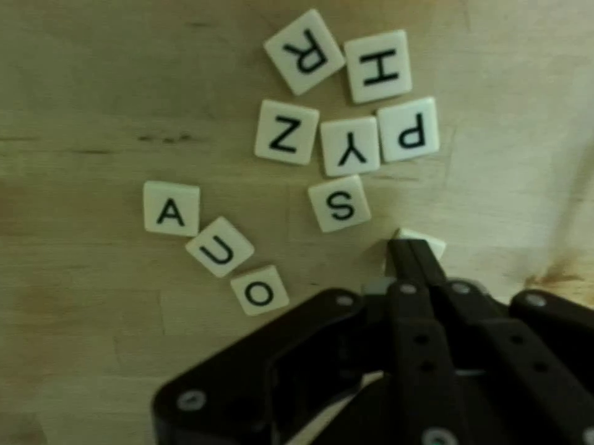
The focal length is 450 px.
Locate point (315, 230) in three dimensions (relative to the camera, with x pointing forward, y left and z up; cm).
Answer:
(17.1, -0.7, -0.3)

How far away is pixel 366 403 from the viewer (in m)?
0.09

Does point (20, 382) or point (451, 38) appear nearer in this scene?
point (451, 38)

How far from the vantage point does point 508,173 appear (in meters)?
0.16

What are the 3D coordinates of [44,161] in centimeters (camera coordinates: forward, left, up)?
(16.1, 8.6, 2.1)

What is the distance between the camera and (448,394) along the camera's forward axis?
0.08m

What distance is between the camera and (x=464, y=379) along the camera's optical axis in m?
0.09

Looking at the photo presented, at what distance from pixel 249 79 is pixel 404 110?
5.1cm

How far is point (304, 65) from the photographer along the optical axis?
139 mm

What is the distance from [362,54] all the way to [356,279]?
0.09m

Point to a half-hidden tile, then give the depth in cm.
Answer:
(430,237), 17.1 cm

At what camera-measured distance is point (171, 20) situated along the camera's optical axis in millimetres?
139

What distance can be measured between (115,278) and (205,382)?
0.11m

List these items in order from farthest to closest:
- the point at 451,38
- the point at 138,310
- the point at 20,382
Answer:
the point at 20,382 → the point at 138,310 → the point at 451,38

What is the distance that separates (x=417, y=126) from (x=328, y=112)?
0.097ft

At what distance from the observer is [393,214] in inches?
6.59

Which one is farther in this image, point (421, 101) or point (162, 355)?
point (162, 355)

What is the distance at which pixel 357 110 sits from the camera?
149 mm
